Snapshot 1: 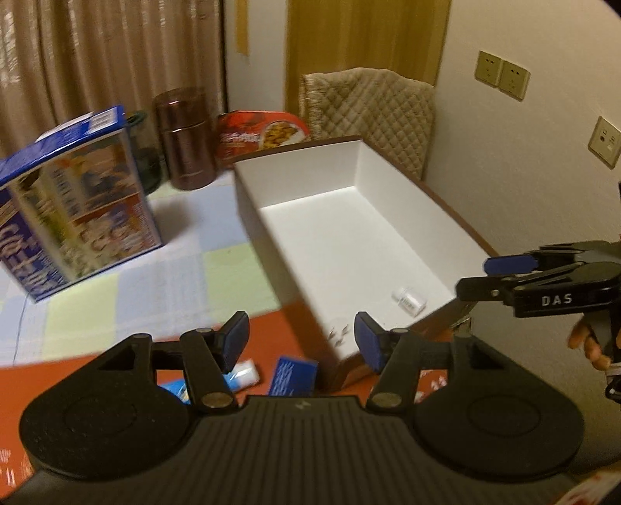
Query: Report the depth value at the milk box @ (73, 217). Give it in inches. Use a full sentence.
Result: Along the camera's viewing axis, the milk box @ (73, 217) is 12 inches out.
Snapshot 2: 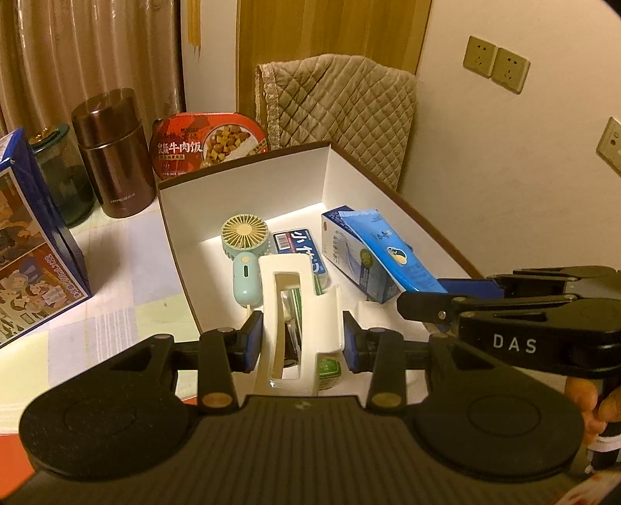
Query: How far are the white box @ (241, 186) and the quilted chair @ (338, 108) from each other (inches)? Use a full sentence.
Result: The distance of the white box @ (241, 186) from the quilted chair @ (338, 108) is about 13 inches.
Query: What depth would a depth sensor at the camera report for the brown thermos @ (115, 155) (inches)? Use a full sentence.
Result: The brown thermos @ (115, 155) lies at roughly 14 inches from the camera.
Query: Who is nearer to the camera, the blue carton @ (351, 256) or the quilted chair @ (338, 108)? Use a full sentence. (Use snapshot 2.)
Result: Between the blue carton @ (351, 256) and the quilted chair @ (338, 108), the one closer to the camera is the blue carton.
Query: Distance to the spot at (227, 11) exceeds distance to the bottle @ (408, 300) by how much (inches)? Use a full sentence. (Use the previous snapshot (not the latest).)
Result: From the camera, the spot at (227, 11) is more distant than the bottle @ (408, 300) by 20 inches.
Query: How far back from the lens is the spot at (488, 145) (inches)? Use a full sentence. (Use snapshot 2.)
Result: Looking through the camera, the spot at (488, 145) is about 22 inches away.
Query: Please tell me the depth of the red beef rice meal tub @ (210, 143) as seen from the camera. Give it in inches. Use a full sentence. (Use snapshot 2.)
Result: In camera coordinates, the red beef rice meal tub @ (210, 143) has a depth of 17 inches.
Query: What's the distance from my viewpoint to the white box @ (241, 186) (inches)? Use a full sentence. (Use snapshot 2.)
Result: The white box @ (241, 186) lies at roughly 14 inches from the camera.
